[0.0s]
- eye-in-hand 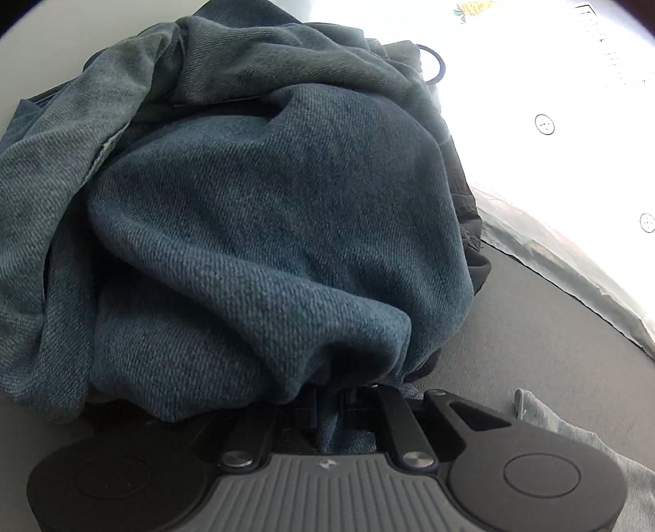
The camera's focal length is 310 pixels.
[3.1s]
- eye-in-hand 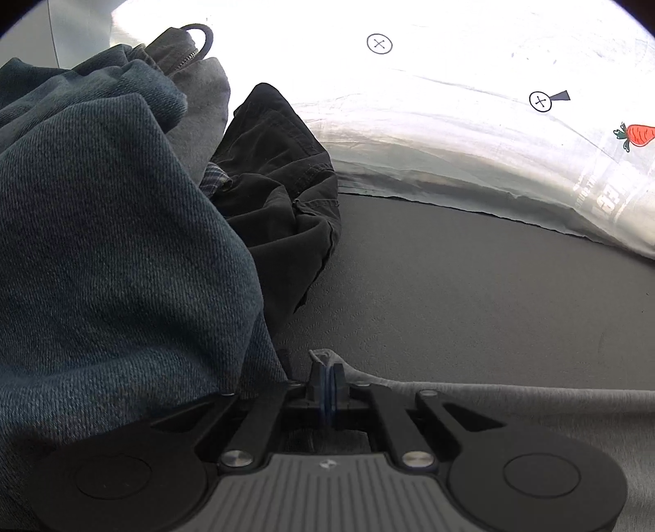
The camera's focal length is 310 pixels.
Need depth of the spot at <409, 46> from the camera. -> approximately 235 millimetres
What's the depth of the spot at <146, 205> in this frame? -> approximately 87 millimetres
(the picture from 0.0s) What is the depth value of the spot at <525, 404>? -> approximately 172 millimetres
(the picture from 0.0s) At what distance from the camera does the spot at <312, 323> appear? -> approximately 71 millimetres
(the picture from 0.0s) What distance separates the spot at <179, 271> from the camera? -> approximately 67 millimetres
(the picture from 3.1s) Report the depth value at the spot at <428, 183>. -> approximately 321 millimetres
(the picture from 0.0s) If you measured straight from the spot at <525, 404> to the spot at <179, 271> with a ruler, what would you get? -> approximately 217 millimetres
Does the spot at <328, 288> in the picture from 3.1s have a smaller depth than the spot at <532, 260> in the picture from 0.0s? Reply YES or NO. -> YES
